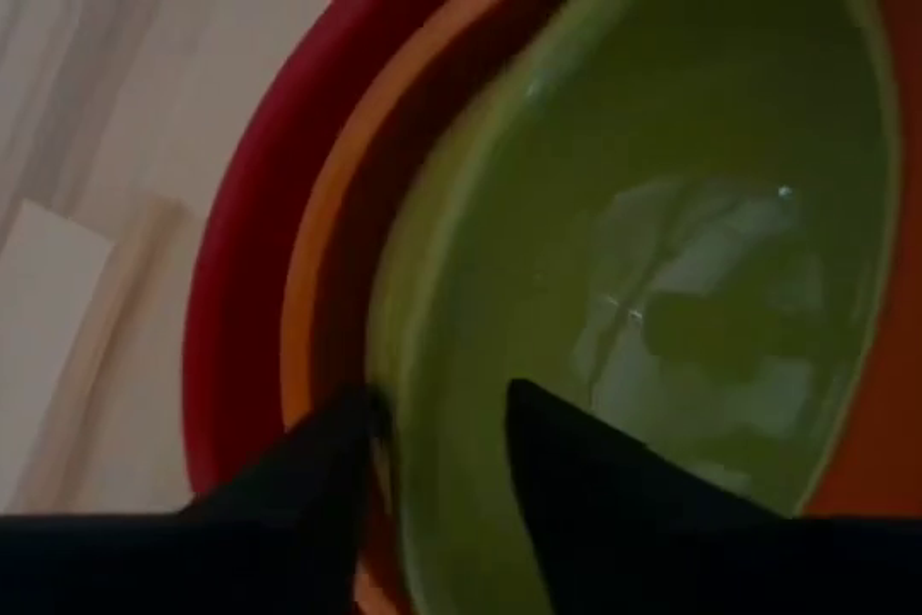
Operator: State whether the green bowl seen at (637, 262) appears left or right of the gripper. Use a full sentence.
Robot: To bring the tool in line with the green bowl seen at (637, 262), nudge it right.
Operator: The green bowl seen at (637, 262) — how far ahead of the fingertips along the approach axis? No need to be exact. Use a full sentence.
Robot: The gripper's remaining advance to be level with the green bowl seen at (637, 262) is 2 inches.
